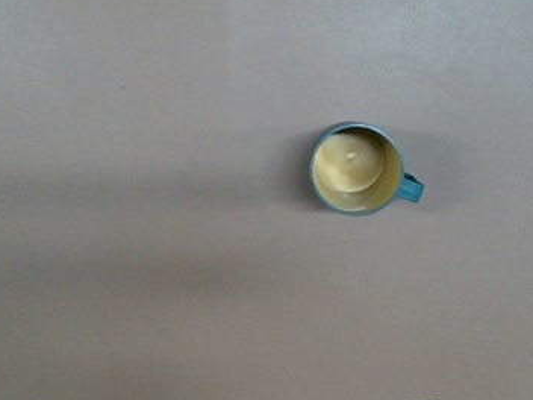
Turning the camera which way, right or left, would fail to move the cup toward the centre of the frame?
Left
Suppose a half-photo thumbnail must include the cup. Which half, left or right, should it show?
Right
